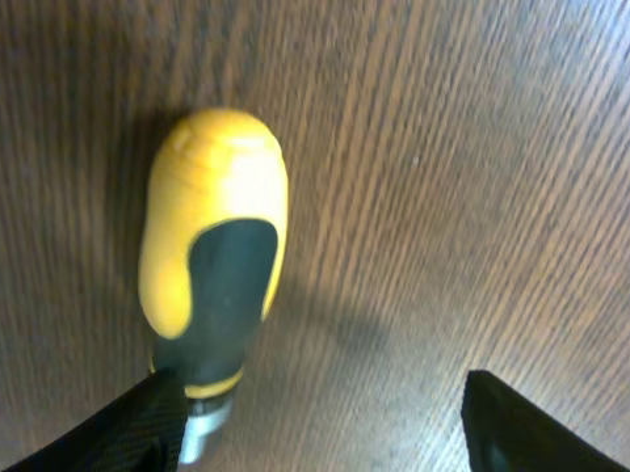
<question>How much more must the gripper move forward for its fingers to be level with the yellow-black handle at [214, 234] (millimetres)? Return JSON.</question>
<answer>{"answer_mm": 5}</answer>
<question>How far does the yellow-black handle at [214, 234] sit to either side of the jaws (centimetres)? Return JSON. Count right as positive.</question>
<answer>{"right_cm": -2.1}</answer>
